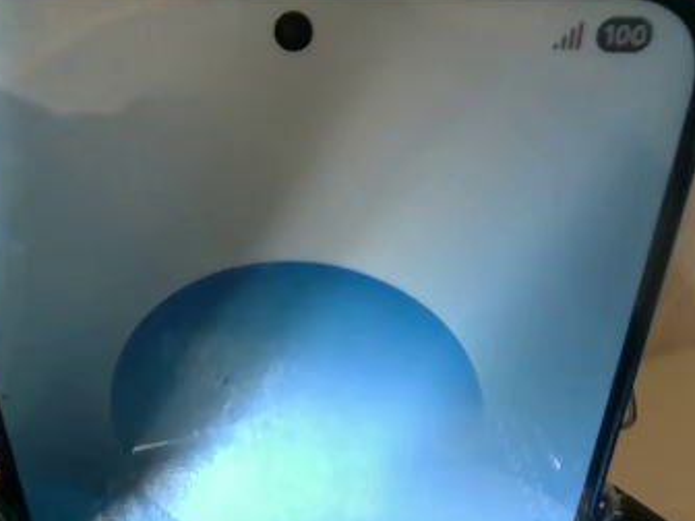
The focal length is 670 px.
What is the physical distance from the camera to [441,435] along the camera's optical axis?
0.09 meters

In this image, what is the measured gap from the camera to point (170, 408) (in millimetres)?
84

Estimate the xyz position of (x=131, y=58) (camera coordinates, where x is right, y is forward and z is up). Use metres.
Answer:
(-0.022, 0.068, 0.020)

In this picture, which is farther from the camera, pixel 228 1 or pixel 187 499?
pixel 187 499

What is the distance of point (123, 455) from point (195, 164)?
4.1cm

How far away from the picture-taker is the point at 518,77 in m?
0.07

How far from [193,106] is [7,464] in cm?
5.4

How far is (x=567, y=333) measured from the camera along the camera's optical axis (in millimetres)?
82

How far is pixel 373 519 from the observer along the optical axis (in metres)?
0.09

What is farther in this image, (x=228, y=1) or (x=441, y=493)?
(x=441, y=493)

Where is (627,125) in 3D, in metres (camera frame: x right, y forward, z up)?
(0.029, 0.072, 0.014)

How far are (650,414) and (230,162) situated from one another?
0.87 m

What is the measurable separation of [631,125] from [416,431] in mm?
44

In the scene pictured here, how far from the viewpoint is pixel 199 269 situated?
7.7 centimetres

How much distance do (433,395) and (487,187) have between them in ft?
0.09

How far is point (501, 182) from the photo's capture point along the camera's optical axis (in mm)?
74

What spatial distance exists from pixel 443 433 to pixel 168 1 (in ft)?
0.20

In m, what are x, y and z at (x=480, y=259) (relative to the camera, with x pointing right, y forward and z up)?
(0.015, 0.078, 0.000)

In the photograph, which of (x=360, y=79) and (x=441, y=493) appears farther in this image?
(x=441, y=493)

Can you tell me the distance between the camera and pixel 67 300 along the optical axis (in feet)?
0.25

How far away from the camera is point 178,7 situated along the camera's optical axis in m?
0.07
